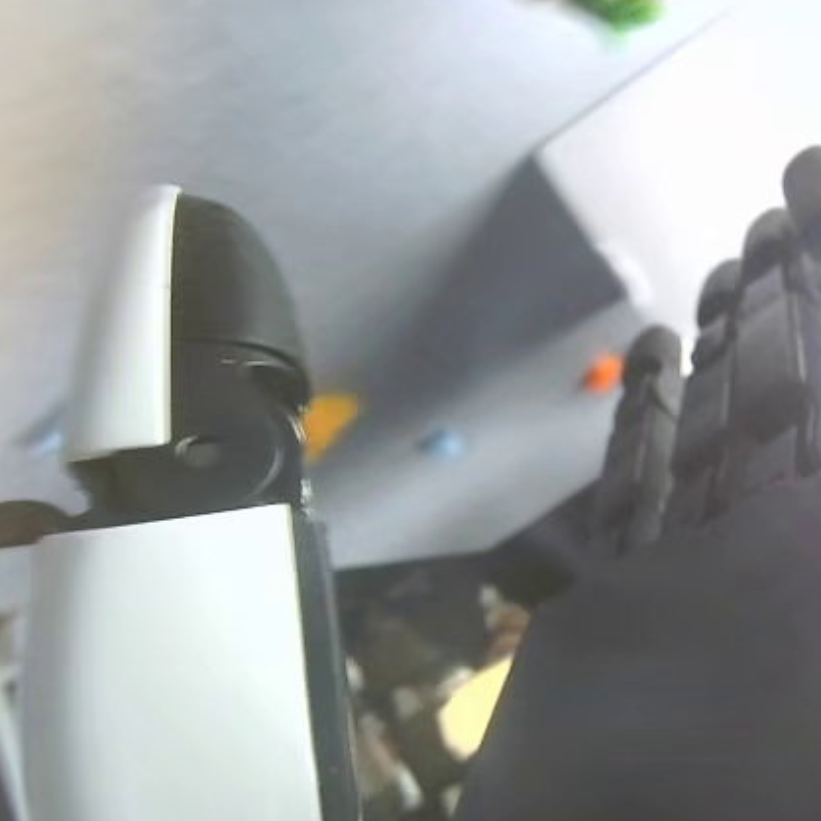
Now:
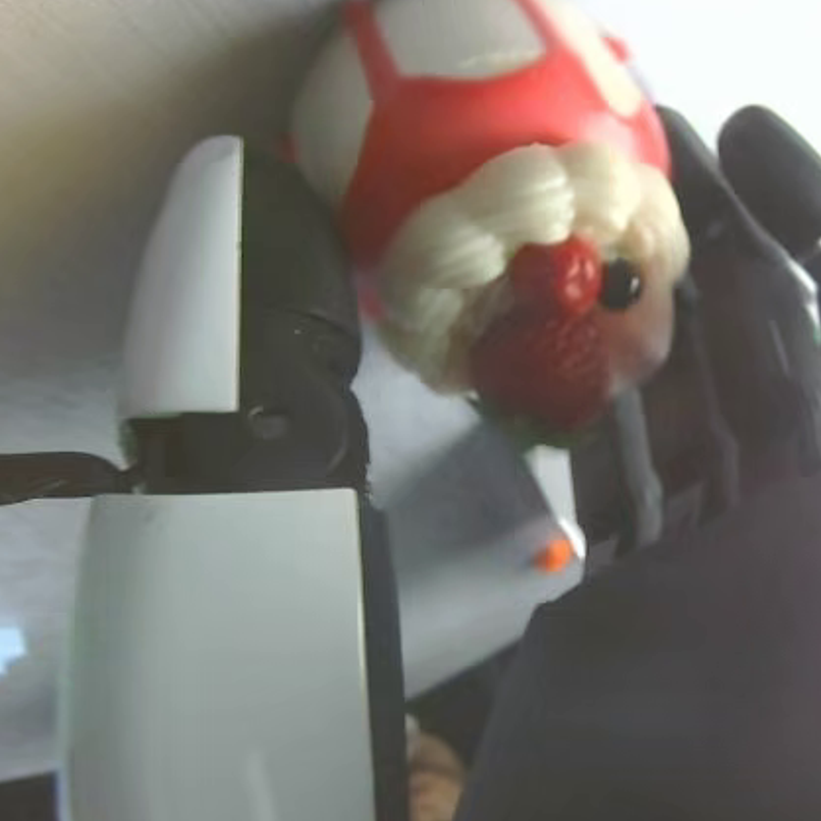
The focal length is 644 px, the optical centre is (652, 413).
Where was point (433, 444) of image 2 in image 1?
[461, 193]
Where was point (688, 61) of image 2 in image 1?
out of view
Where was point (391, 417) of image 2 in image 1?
[416, 145]
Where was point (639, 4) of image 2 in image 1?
out of view
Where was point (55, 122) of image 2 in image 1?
out of view
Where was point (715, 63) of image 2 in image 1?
out of view
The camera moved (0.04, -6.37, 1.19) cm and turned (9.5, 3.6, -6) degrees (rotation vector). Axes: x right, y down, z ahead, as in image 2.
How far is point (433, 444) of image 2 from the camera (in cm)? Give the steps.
Match in image 1: (461, 193)
Lens distortion: small
Without the rotation = (461, 193) rotated by (-9.5, -3.6, 6) degrees = (444, 284)
Parallax in y = 284 − 444 = -160 px
Pixels from centre = 284 − 413 = -129 px
Depth = (focal length × move down − pixels from centre × move ahead) / parallax = (644 × (-6.37) − (-129) × 1.19) / (-160) = (-4102.28 − (-153.51)) / (-160) = -3948.77 / (-160) = 24.7 cm
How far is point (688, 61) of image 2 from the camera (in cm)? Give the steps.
Match in image 1: out of view, so can't triangulate
Estimated depth ≈ 15.0 cm
